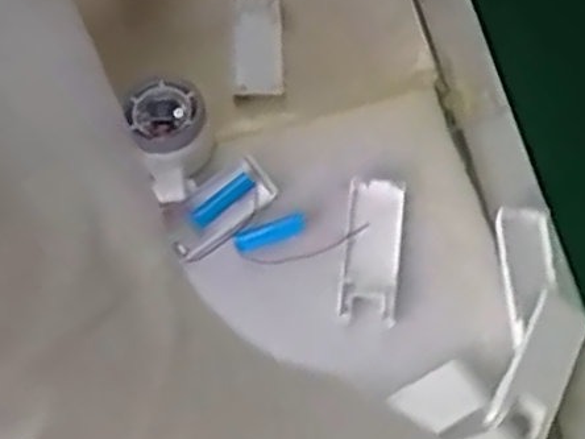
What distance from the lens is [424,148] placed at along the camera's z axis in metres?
0.632

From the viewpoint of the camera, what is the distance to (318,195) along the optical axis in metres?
0.618

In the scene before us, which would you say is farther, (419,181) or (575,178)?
(575,178)

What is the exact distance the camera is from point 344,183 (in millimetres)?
621

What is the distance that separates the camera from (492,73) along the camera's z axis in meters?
0.659

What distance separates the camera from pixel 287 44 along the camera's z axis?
0.670 meters

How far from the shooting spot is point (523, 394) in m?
0.550

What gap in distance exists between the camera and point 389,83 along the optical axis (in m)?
0.658

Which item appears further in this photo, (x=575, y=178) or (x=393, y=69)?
(x=575, y=178)

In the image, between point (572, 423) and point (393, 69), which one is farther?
point (393, 69)

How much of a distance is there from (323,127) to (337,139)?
0.015m

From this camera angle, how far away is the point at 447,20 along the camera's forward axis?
2.209 ft

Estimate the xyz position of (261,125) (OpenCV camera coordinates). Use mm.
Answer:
(-22, -68, 642)

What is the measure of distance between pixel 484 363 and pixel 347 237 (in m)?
0.124

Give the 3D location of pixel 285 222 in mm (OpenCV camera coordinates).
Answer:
(-5, 2, 610)

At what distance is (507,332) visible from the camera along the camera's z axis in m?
0.573

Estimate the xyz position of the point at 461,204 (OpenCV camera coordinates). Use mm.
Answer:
(118, -10, 614)

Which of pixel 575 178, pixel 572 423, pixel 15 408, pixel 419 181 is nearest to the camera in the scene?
pixel 15 408

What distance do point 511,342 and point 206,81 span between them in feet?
0.935

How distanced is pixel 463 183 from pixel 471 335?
11.0cm

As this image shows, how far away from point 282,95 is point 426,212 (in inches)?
5.44

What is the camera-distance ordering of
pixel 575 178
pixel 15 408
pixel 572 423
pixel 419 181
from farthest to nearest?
pixel 575 178 → pixel 419 181 → pixel 572 423 → pixel 15 408

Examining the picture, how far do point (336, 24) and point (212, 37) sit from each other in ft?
0.313
